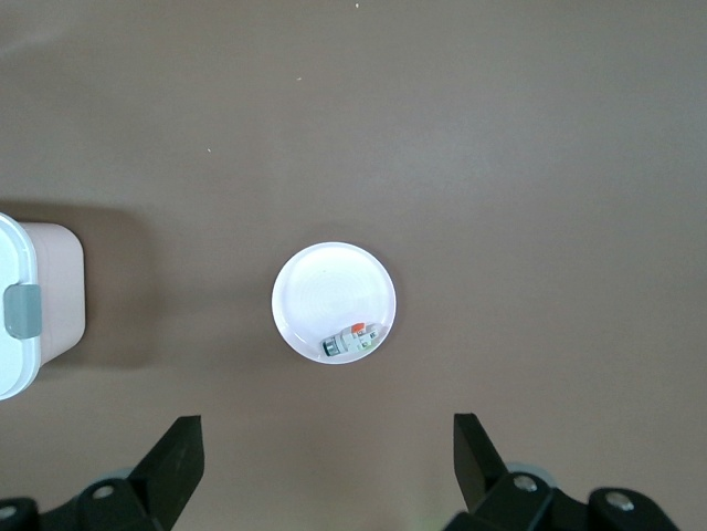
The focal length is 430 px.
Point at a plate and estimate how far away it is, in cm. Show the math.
Position in the image: (333, 287)
Edges: (272, 303), (396, 303)
Span in pixels = 396 − 272 = 124 px
Real span ≈ 18.5 cm
Distance = focal length × real span / span in pixels = 430 × 18.5 / 124 = 64.2 cm
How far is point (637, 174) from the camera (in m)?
0.615
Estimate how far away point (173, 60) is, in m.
0.611
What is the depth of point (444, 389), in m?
0.665
